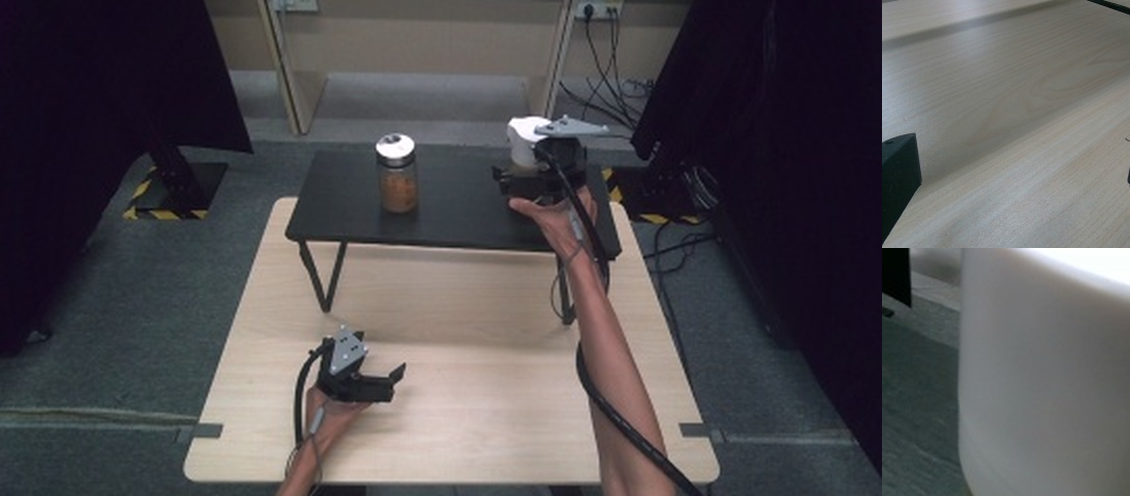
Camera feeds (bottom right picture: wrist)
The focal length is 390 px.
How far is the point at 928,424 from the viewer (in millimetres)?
281

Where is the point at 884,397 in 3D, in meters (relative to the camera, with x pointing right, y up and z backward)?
(-0.093, -0.019, -0.298)

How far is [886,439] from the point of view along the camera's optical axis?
268mm

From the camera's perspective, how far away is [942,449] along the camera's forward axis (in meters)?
0.266

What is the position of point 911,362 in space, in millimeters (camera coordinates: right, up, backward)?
(-80, 8, -331)

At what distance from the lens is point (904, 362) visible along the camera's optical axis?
331mm

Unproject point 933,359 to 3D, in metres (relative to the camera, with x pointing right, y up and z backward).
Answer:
(-0.062, 0.011, -0.337)

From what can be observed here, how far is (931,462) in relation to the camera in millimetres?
257

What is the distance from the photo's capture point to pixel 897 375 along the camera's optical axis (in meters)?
0.318

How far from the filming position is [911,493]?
0.782ft

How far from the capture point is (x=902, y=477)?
24.6cm

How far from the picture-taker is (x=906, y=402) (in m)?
0.296
